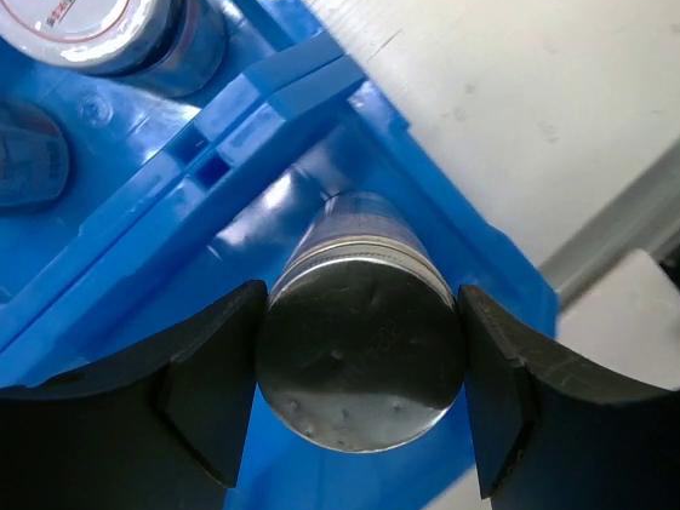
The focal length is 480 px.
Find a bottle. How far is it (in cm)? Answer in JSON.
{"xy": [33, 148], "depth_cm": 22.1}
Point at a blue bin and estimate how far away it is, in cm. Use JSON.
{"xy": [192, 196], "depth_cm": 15.6}
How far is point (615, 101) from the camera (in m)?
0.272
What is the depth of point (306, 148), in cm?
25.1
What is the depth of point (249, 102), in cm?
15.2
